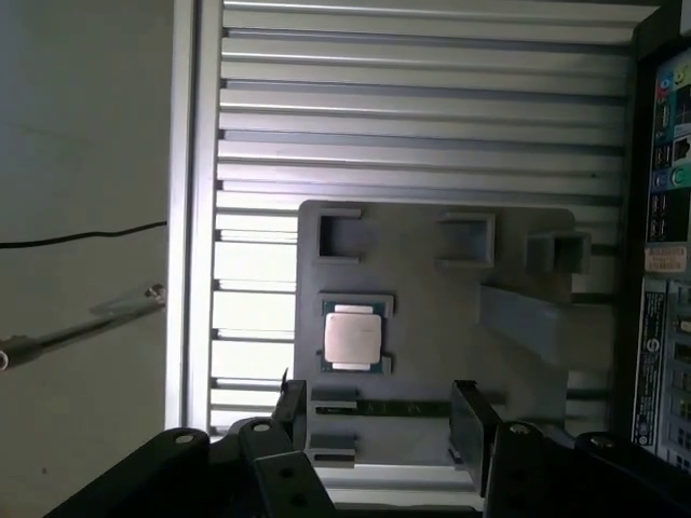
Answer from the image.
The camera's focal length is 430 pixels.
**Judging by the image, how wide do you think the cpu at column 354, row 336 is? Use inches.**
1.7 in.

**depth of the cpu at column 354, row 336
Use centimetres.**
32.0 cm.

